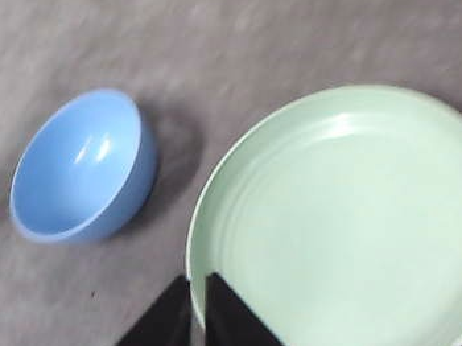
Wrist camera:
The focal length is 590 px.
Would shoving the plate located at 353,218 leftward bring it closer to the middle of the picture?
yes
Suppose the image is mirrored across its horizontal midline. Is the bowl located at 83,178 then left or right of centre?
left
